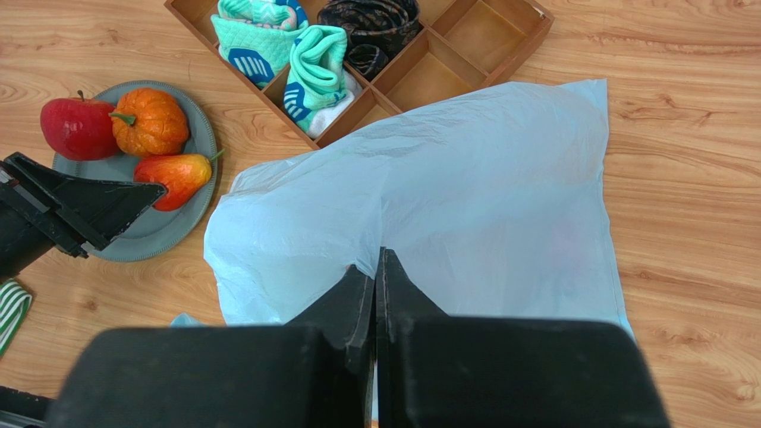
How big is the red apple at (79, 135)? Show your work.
Physical size ≈ 6.8 cm
Endpoints: (75, 98), (82, 160)
Size in pixels = √((82 − 75)² + (160 − 98)²) = 62 px
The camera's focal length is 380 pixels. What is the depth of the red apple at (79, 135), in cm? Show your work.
Depth = focal length × physical size / size in pixels = 380 × 6.8 / 62 = 41.7 cm
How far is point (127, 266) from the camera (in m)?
0.47
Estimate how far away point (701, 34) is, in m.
0.40
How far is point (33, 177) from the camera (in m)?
0.30
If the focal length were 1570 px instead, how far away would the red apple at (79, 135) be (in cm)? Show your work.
Depth = focal length × physical size / size in pixels = 1570 × 6.8 / 62 = 172.2 cm
